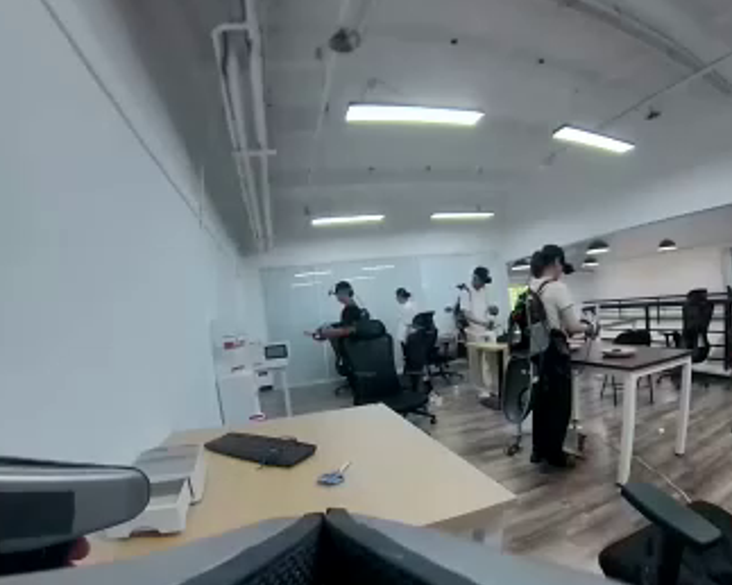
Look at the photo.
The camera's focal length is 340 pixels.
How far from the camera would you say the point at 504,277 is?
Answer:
19.1 feet
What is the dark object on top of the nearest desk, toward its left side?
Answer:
It is a black keyboard.
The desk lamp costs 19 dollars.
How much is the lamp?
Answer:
19 dollars
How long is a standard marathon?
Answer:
A standard marathon is about 42.2 kilometres long.
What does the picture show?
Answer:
It shows a bright office or workshop with several people in caps standing near desks and chairs, seen from behind a light wooden desk.
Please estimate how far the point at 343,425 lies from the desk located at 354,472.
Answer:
1.5 feet
